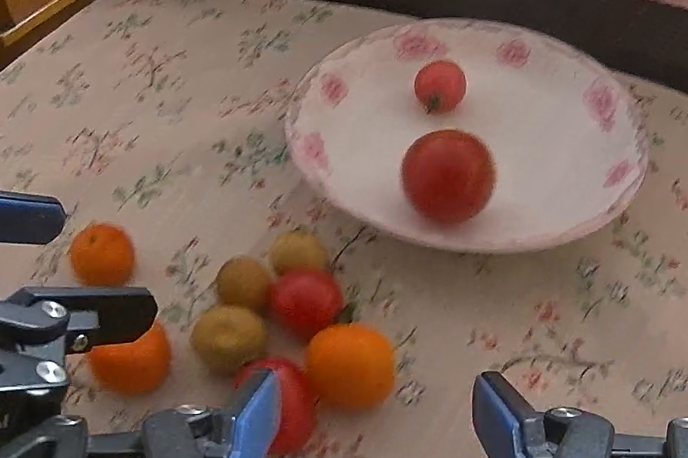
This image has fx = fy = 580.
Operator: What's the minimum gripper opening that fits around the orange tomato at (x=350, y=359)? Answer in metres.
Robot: 0.032 metres
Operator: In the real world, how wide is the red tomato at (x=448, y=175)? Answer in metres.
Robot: About 0.041 metres.
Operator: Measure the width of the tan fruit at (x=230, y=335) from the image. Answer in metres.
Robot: Close to 0.029 metres.
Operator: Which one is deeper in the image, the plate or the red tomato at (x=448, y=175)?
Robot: The plate, I'd say.
